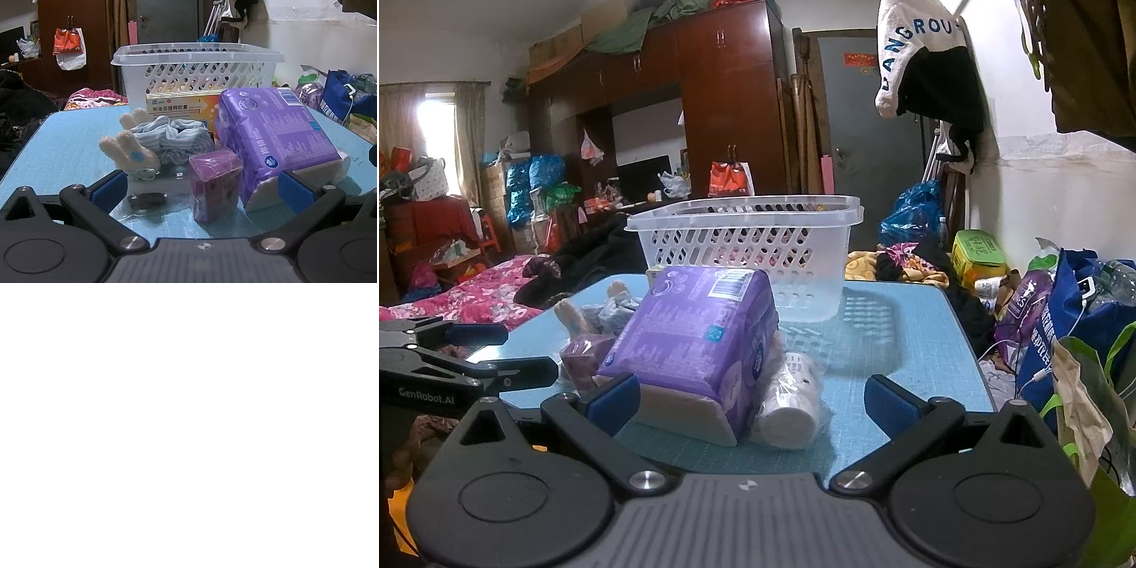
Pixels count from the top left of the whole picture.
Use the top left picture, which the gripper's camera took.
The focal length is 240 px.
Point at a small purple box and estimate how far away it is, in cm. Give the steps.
Pixel: (214, 183)
Edge pixels: (190, 187), (239, 184)
Size in the image = sqrt((239 - 190)^2 + (187 - 184)^2) = 49 px
Physical size: about 4.2 cm
Distance from the camera = focal length * physical size / size in the image = 240 * 4.2 / 49 = 20.6 cm
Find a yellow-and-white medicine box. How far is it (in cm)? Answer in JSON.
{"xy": [183, 107], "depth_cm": 34.8}
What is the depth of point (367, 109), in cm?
67.1
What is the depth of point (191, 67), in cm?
34.2
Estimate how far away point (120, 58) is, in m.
0.318
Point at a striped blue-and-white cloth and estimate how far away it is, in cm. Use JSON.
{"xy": [175, 139], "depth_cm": 24.0}
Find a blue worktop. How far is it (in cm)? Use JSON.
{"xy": [74, 128], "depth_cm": 39.3}
